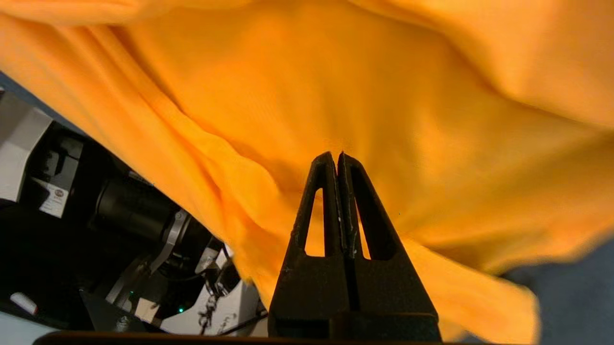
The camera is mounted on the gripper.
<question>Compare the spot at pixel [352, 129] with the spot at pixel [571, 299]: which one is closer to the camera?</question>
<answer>The spot at pixel [352, 129] is the nearer one.</answer>
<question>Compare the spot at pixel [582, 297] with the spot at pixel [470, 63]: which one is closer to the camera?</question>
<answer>The spot at pixel [470, 63] is the nearer one.</answer>
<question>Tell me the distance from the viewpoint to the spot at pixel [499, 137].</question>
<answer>The depth is 11.4cm.</answer>
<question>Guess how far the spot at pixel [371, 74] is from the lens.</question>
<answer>It's 11.8cm away.</answer>
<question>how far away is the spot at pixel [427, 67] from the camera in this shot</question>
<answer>Around 11.0cm.</answer>
